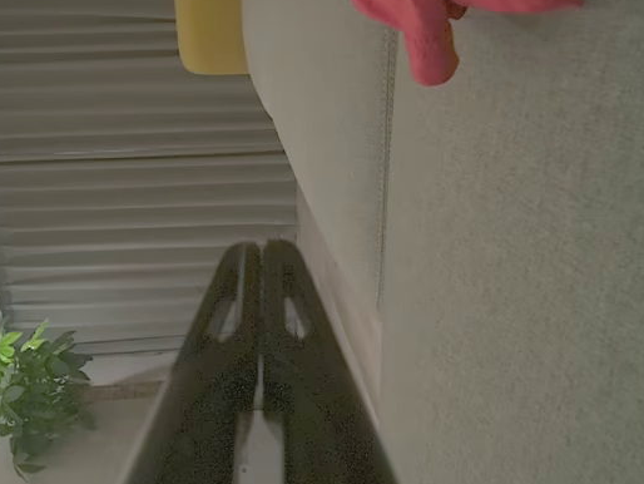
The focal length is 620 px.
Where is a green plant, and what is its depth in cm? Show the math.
Position in the image: (28, 388)
Endpoints: (25, 333), (39, 470)
Size in pixels = √((39 - 25)² + (470 - 333)²) = 138 px
Physical size ≈ 75.2 cm
Distance = focal length · physical size / size in pixels = 620 · 75.2 / 138 = 337.9 cm
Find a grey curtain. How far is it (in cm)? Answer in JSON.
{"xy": [129, 124], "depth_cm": 377.7}
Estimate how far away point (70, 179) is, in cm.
386.8
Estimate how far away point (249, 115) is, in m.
3.797
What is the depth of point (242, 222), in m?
4.065
